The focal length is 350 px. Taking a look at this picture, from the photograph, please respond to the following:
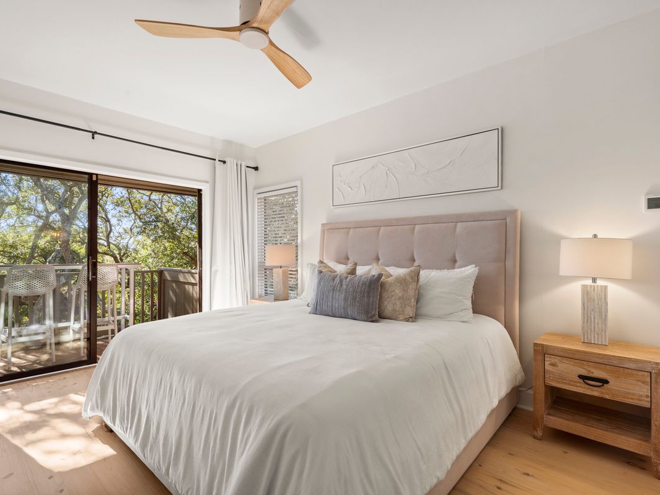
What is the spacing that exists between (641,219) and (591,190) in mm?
326

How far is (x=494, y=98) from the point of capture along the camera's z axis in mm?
2726

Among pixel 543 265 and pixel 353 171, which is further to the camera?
pixel 353 171

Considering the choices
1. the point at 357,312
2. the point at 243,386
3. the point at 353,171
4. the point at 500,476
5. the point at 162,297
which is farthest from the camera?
the point at 162,297

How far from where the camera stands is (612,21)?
221 cm

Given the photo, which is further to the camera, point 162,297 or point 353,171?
point 162,297

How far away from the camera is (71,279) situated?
355 centimetres

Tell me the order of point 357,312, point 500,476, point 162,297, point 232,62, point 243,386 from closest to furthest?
point 243,386 < point 500,476 < point 357,312 < point 232,62 < point 162,297

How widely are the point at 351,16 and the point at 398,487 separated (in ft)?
8.12

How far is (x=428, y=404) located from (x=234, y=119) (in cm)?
355

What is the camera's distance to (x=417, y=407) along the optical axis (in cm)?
133

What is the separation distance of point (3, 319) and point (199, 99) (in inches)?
105

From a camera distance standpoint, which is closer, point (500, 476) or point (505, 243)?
point (500, 476)

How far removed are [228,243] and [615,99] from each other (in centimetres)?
405

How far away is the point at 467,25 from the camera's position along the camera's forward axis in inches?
89.0

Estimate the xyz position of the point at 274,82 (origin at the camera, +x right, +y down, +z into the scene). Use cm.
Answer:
(-48, -145, 307)

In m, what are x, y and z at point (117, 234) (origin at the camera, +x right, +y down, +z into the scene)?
(-2.98, -0.19, 5.00)

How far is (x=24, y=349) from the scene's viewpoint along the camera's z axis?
10.9 ft

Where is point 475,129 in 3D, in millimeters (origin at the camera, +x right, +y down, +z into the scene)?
(1194, -961, 2820)

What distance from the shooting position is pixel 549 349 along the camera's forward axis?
209cm

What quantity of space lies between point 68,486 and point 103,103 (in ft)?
10.8

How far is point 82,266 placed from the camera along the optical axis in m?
3.61

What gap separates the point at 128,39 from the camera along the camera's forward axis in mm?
2461
